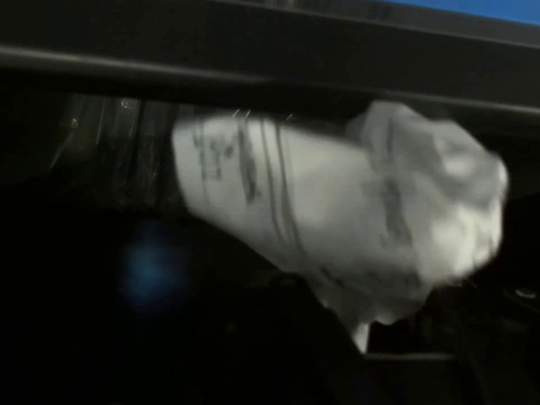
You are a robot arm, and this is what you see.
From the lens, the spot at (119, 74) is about 9.0 cm away.
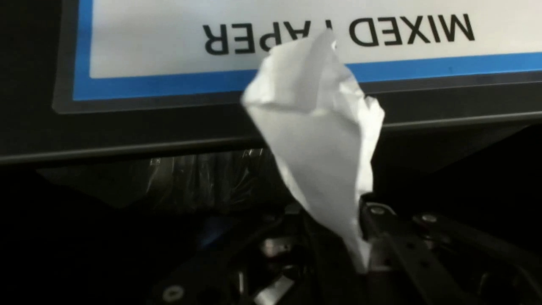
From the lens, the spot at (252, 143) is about 14.8 cm away.
